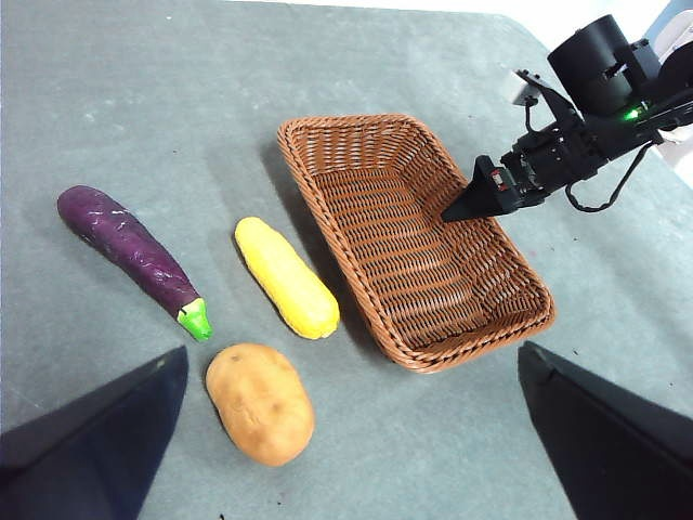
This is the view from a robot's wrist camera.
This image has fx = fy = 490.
**Question:** In the picture, does the path from the potato to the eggplant go down or up?
**Answer:** up

**Question:** Would the corn need to travel left to come in line with the gripper, which stays still?
**Answer:** No.

**Question:** If the potato were moved to the right, would it end up farther from the gripper?
**Answer:** No.

**Question:** If the gripper were moved 15 inches forward, would its fingertips pass beyond the potato?
**Answer:** Yes.

**Question:** Which way across the photo must the eggplant be dragged so that it reaches the potato? Answer right or left.
**Answer:** right

**Question:** Moving the potato toward the corn: up or down, as seen in the picture?
**Answer:** up

